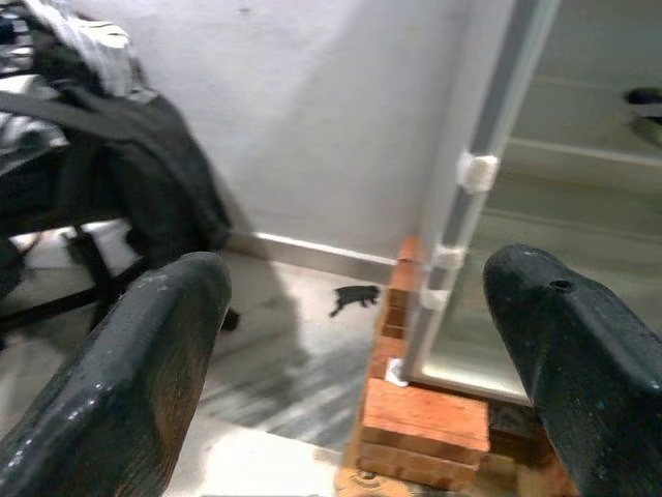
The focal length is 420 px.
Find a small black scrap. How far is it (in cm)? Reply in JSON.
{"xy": [366, 294], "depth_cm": 111.8}
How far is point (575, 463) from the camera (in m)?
0.071
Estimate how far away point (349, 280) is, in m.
1.152
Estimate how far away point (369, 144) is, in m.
0.918
